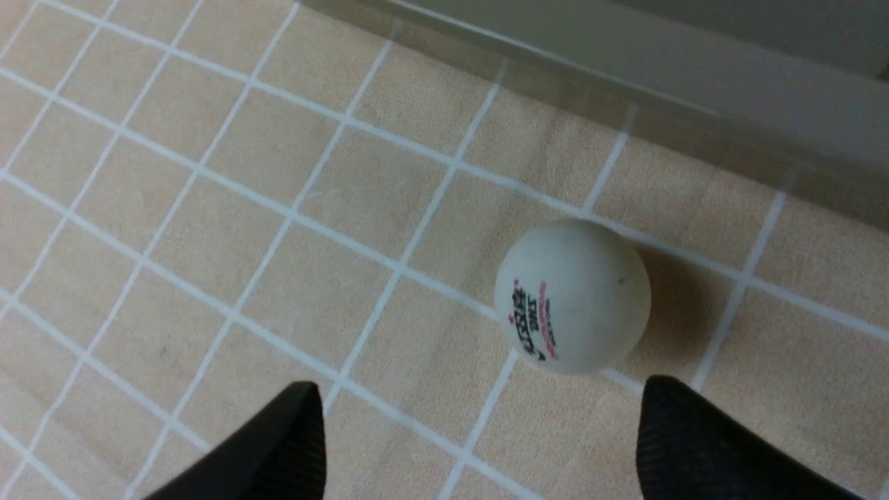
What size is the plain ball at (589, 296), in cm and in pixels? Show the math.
True size ≈ 3.8 cm
Edge pixels: (494, 296), (650, 296)
Size in the image = 650 − 494 = 156 px
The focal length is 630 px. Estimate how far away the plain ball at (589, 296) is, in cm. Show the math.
Distance = focal length × true size / size in the image = 630 × 3.8 / 156 = 15.3 cm
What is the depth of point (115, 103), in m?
0.27
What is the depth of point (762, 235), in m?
0.18
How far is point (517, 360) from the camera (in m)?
0.18
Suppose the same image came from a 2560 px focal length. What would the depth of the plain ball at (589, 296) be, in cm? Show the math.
Distance = focal length × true size / size in the image = 2560 × 3.8 / 156 = 62.4 cm
